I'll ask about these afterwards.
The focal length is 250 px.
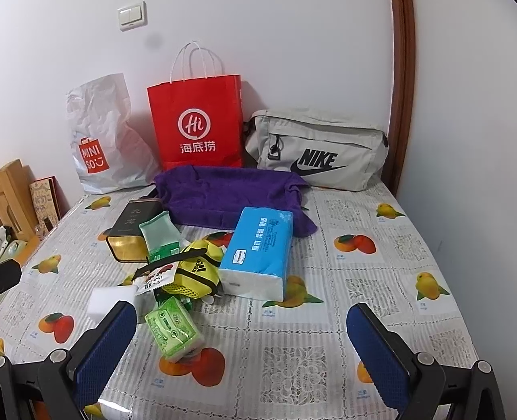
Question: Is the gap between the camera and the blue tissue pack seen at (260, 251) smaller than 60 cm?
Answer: Yep.

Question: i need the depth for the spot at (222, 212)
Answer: 47 cm.

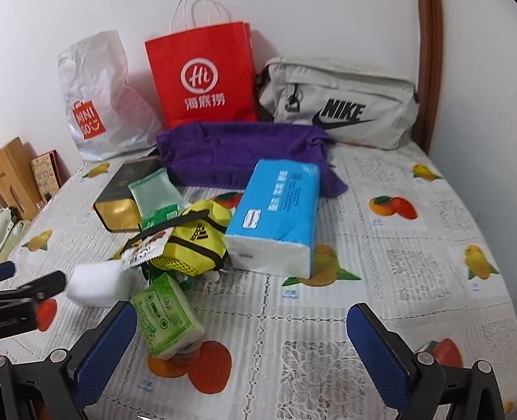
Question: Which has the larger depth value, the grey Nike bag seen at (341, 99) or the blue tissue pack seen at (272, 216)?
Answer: The grey Nike bag.

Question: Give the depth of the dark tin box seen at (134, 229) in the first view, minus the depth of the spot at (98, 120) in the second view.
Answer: -8 cm.

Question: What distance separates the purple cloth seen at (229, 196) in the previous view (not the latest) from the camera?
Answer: 58 cm.

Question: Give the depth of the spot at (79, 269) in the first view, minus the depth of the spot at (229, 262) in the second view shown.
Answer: 10 cm.

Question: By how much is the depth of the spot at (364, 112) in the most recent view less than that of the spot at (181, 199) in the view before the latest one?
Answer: 10 cm.

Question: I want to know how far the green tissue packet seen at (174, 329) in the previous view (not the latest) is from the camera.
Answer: 26 cm.

